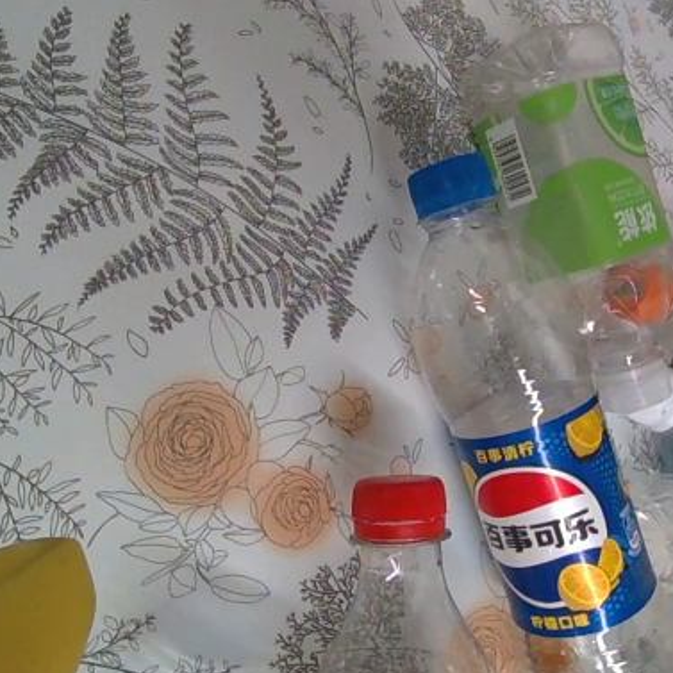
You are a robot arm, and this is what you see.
### Is the width of the blue label near [552, 504] under 0.07 meters?
Yes.

### Say whether the blue label near [552, 504] appears up or down from the Pepsi bottle near [497, 340] in the image.
down

